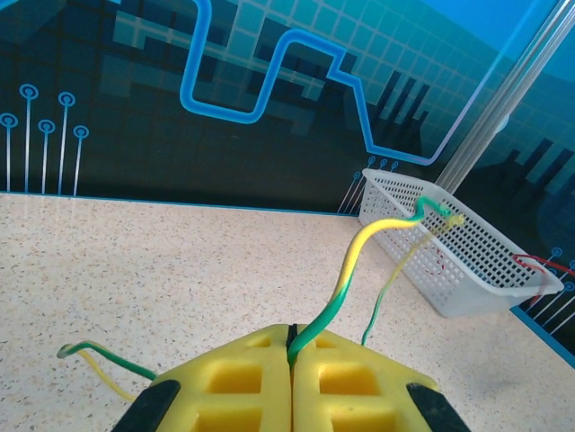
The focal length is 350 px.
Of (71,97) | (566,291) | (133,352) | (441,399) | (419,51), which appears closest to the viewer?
(441,399)

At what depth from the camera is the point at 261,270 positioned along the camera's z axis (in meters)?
0.494

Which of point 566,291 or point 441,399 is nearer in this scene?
point 441,399

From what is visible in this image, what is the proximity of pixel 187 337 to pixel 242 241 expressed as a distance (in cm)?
19.6

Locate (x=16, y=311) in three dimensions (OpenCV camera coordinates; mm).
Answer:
(-244, 86, 311)

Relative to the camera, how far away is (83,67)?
405mm

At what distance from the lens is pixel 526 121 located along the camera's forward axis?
737mm

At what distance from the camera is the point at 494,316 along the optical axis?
2.102 feet

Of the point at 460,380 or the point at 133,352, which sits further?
the point at 460,380

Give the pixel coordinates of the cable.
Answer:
(349, 258)

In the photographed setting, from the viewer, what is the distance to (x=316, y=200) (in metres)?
0.723

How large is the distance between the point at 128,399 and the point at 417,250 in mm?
477

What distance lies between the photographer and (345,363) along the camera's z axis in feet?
0.231

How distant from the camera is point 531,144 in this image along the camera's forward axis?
2.385ft

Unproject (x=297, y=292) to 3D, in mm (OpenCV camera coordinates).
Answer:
(14, 106, 484)

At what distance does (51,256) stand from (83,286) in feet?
0.182

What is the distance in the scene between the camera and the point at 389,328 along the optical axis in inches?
19.46

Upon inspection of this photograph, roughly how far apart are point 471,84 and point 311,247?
0.486 metres
